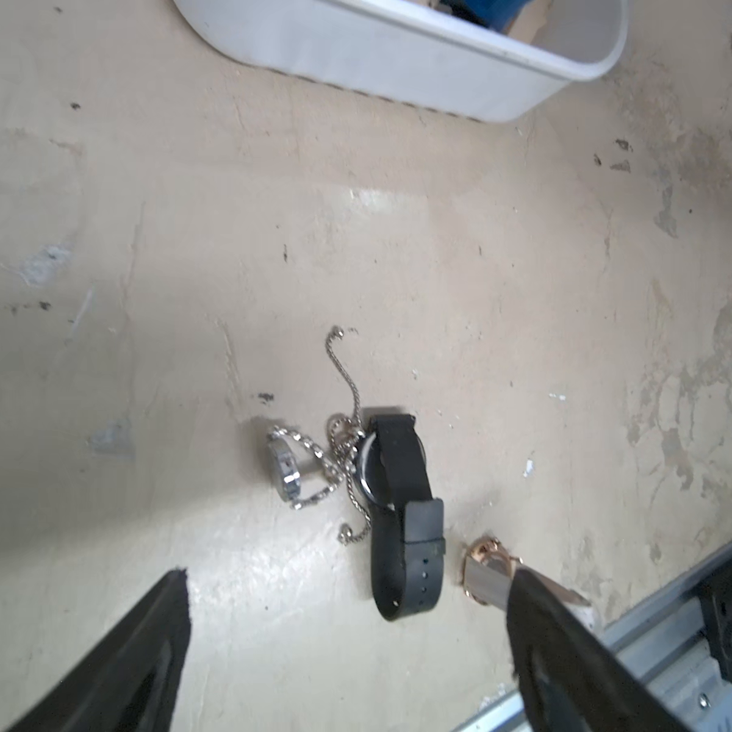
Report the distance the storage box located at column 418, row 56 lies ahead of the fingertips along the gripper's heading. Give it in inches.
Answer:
Looks like 6 inches.
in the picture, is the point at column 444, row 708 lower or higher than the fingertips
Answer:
The point at column 444, row 708 is lower in the picture.
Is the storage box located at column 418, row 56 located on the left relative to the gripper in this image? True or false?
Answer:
false
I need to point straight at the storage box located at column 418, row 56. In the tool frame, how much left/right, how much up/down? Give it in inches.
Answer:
Go 1 inch right and 5 inches up.
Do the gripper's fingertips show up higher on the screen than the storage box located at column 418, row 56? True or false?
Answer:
False.
